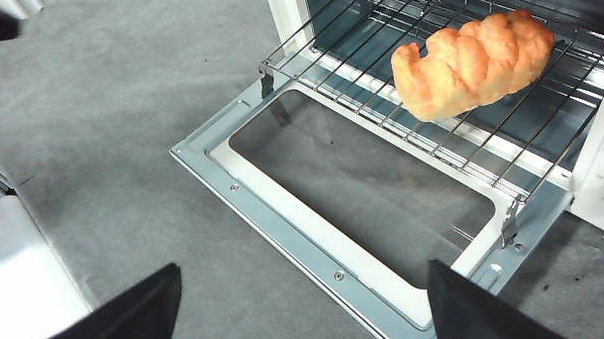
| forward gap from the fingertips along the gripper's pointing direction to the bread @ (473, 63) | 20 centimeters |
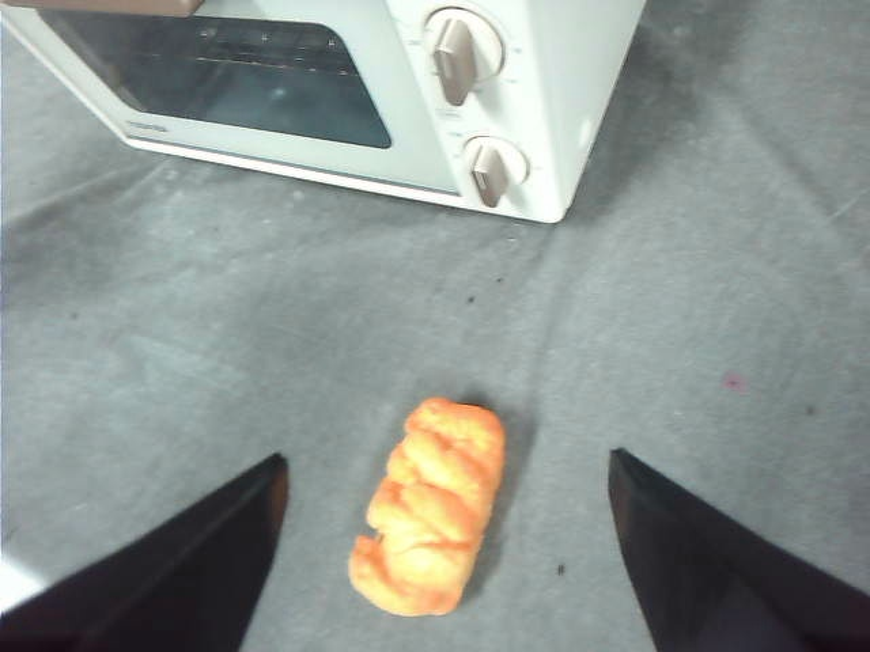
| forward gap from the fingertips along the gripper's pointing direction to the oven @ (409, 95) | 23 centimeters |
